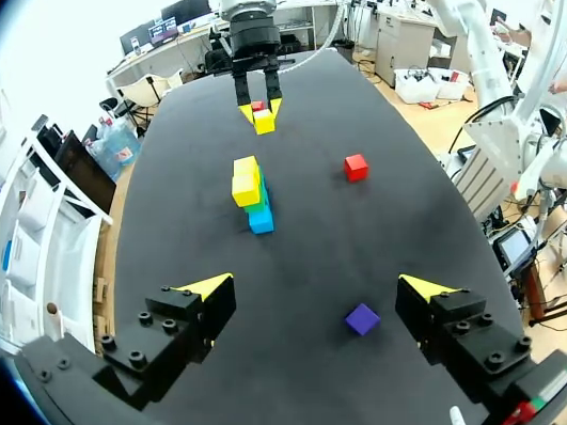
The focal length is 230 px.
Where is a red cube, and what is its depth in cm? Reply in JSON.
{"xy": [355, 163], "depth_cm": 36.7}
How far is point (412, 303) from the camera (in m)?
0.084
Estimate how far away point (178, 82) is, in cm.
155.1
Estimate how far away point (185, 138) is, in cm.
48.6
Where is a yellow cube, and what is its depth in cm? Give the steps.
Location: (243, 185)
Endpoints: (244, 174), (247, 205)
Apparent span = √((247 − 244)² + (205 − 174)²) = 31 px
Real span ≈ 4.1 cm
Depth = focal length × real span / apparent span = 230 × 4.1 / 31 = 30.4 cm
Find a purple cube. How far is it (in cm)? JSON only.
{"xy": [362, 319], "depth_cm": 23.4}
